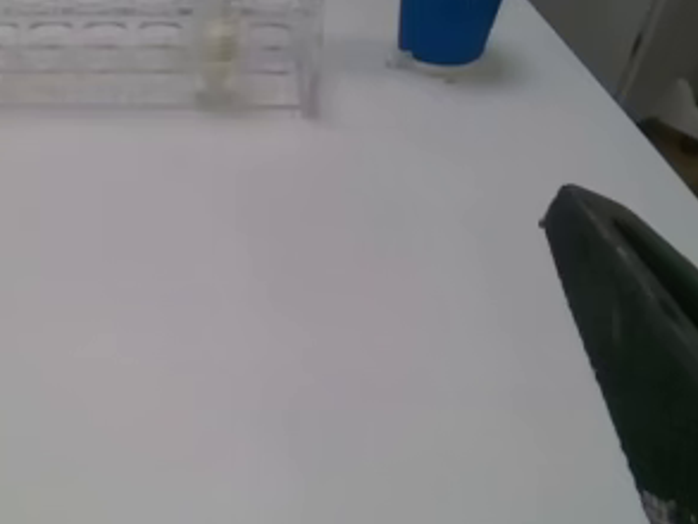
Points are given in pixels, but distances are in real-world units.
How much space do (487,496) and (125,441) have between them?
0.134m

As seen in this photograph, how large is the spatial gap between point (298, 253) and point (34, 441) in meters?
0.158

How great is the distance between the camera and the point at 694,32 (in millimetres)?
1776

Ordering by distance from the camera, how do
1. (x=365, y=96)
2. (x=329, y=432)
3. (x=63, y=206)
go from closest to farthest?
(x=329, y=432), (x=63, y=206), (x=365, y=96)

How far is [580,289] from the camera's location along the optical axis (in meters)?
0.118

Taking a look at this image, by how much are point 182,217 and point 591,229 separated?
0.996 feet

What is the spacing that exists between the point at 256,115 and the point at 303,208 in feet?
0.315

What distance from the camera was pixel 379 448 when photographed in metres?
0.304

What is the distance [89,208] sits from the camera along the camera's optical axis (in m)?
0.389

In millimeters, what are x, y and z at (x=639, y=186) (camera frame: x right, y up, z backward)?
(155, 42, -462)

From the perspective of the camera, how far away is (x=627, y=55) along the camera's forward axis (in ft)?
5.488

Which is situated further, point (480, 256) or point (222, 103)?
point (222, 103)

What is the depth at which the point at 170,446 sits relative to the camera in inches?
11.37

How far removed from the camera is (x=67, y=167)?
41.6 cm

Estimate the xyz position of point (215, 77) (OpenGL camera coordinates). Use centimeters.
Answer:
(-8.2, 11.4, -46.9)

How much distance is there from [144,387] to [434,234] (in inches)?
6.81

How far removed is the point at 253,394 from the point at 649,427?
0.749 ft

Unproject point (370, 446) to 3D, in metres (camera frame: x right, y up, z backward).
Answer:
(0.007, -0.070, -0.304)

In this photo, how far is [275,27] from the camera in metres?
0.478

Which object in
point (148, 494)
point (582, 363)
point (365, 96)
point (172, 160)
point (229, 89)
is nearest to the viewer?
point (148, 494)

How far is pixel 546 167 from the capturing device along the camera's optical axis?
0.468 meters

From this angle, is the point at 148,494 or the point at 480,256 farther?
the point at 480,256

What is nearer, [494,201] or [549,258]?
[549,258]
